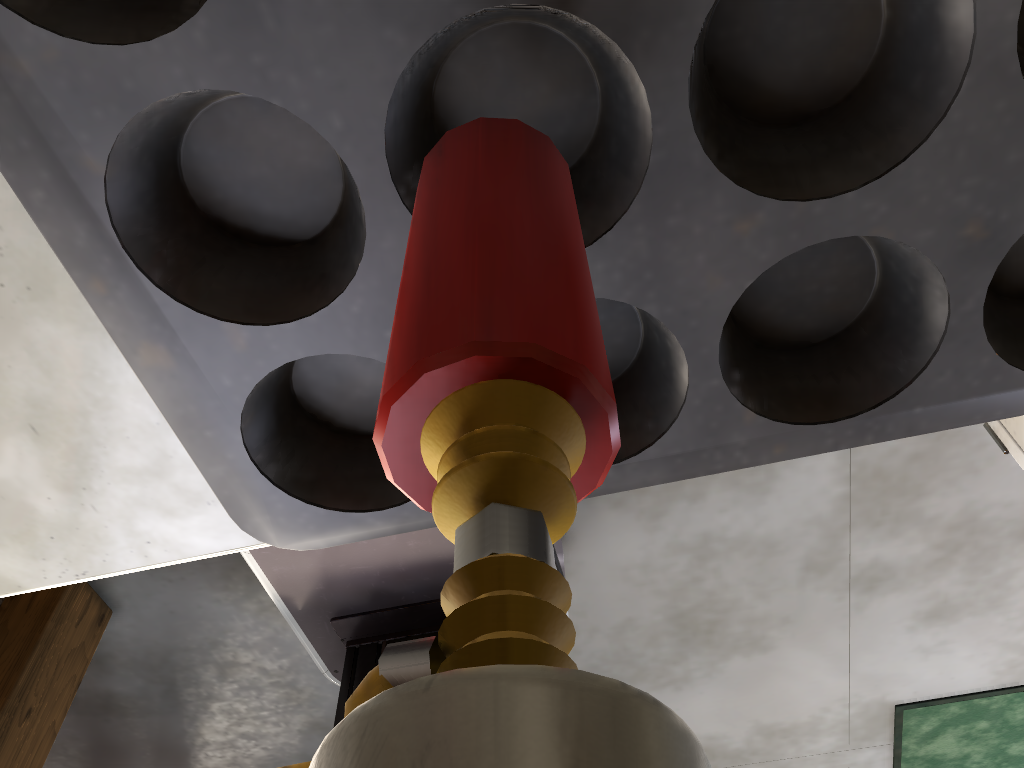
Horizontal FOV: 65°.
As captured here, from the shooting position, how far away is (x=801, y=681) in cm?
199.8

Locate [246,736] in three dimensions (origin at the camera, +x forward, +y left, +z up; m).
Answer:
(2.101, 0.692, -0.919)

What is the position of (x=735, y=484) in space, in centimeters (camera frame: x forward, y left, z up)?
(158.5, -43.9, -19.8)

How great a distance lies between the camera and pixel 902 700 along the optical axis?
2058 mm

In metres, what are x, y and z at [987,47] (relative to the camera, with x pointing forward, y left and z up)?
(0.199, -0.117, 0.083)

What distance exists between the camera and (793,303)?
279mm

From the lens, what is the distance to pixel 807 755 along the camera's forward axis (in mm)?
2213

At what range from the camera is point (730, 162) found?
0.734 feet

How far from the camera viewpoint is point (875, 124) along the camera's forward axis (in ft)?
0.742

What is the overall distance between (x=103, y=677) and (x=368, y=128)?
210.9 centimetres

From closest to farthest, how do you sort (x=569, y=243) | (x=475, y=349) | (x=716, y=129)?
(x=475, y=349) → (x=569, y=243) → (x=716, y=129)

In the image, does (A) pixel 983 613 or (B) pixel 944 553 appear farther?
(A) pixel 983 613

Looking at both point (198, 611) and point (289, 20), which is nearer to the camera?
point (289, 20)

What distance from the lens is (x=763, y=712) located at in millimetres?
2079

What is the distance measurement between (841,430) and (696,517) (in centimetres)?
141.4

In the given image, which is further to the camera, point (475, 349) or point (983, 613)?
point (983, 613)

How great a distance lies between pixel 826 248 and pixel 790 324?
0.030 m

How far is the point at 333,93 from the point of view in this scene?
0.666 ft

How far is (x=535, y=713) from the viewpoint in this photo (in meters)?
0.065

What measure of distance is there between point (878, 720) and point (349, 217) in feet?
7.606

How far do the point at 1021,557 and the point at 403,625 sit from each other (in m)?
1.325

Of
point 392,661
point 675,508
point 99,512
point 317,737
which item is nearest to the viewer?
point 392,661

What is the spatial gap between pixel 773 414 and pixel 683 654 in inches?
70.67
